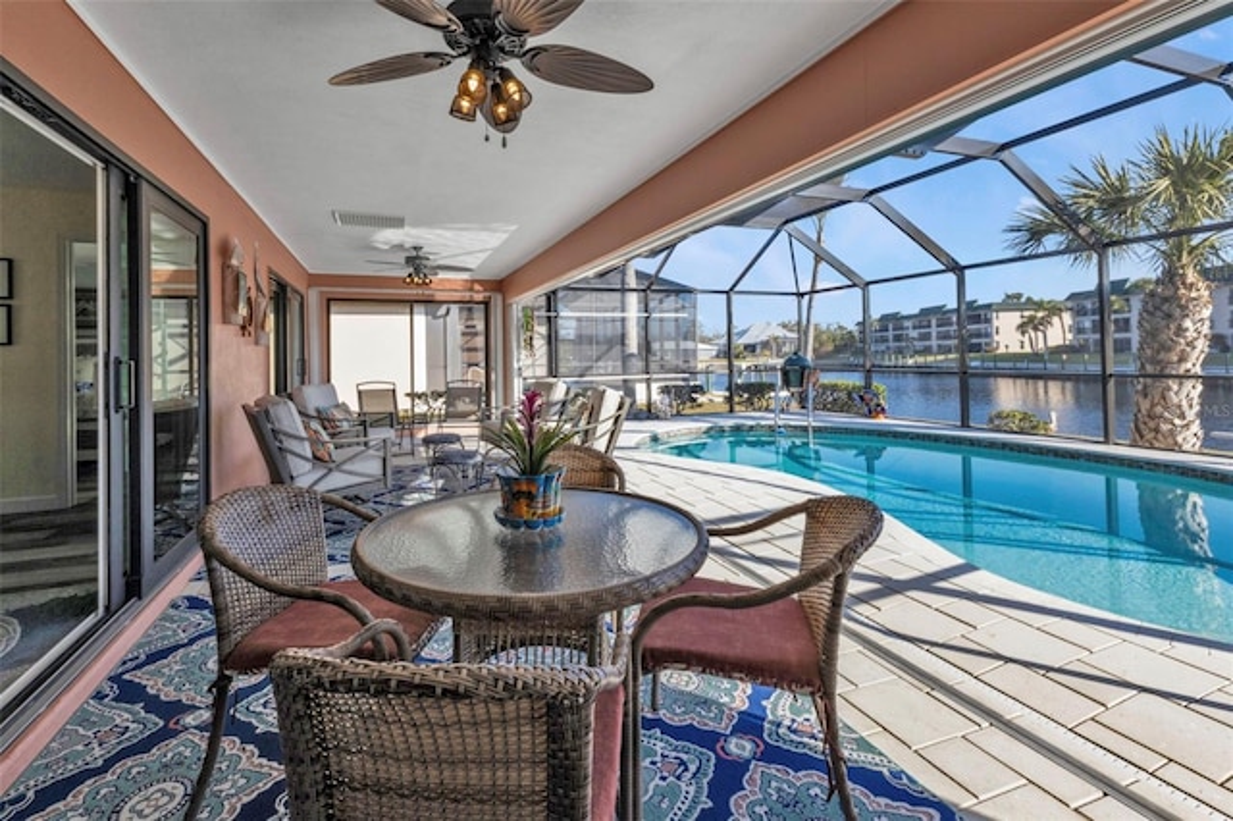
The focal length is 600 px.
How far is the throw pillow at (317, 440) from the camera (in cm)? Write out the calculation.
Edges: (312, 418), (325, 463)
Real size ~ 34.5 cm
Apparent size = sqrt((325 - 312)**2 + (463 - 418)**2) = 47 px
Distance from the camera = focal length * real size / apparent size = 600 * 34.5 / 47 = 440.4 cm
